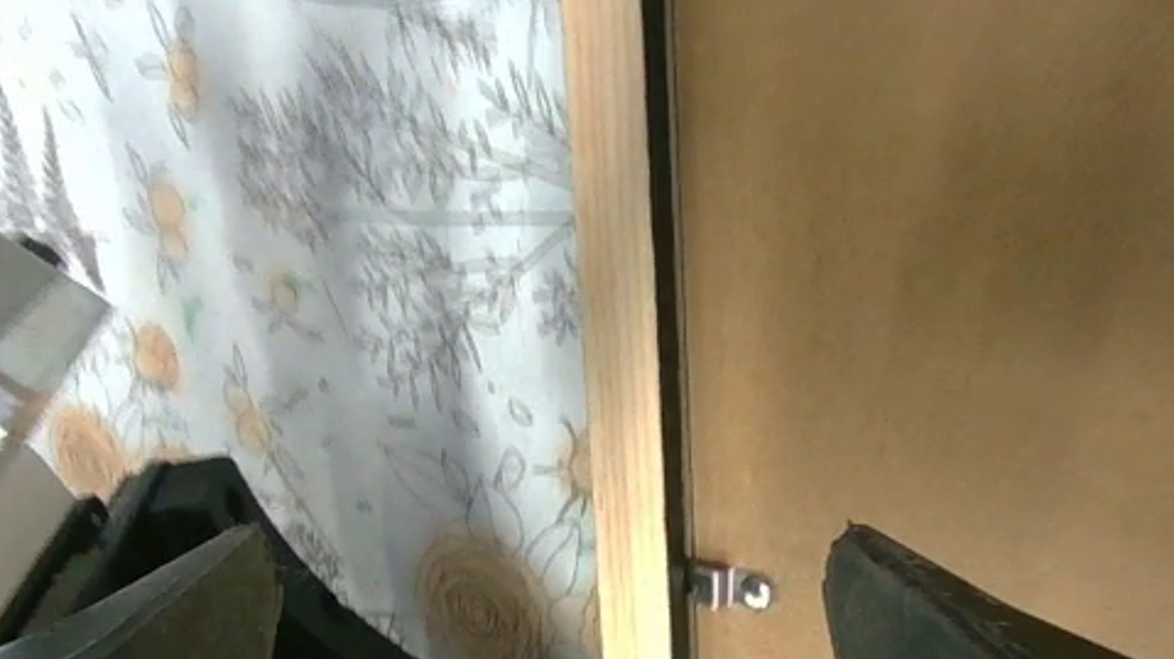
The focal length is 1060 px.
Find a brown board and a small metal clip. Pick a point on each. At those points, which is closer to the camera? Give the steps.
Brown board: pixel (1131, 77), depth ≈ 13.7 cm
Small metal clip: pixel (729, 586), depth ≈ 20.2 cm
Depths: 13.7 < 20.2
Closer to the camera: brown board
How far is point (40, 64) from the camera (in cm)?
27.5
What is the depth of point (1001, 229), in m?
0.151
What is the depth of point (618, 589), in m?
0.201
